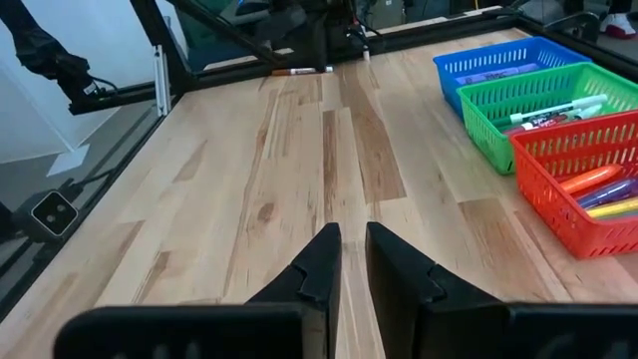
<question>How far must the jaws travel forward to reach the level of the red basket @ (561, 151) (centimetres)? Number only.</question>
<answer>19.2</answer>
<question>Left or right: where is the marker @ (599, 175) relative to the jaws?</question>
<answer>right</answer>
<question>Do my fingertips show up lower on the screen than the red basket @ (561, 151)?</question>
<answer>yes</answer>
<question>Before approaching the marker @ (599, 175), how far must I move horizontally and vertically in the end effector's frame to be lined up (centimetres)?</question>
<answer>right 23.8, then down 4.1</answer>
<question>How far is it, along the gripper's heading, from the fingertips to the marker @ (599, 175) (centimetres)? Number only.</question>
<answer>18.0</answer>
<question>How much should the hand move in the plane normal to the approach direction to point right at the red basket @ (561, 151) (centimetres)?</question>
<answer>right 20.6, then down 2.2</answer>
